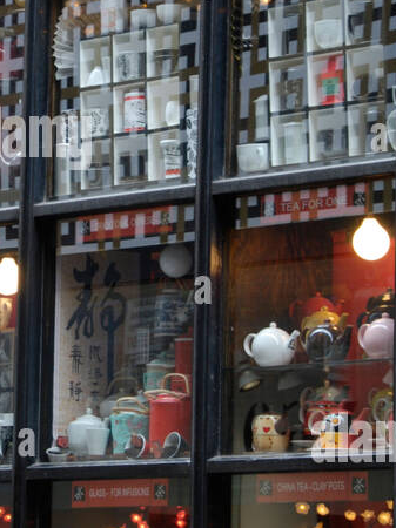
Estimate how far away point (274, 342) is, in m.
7.117
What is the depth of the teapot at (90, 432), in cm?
759.4
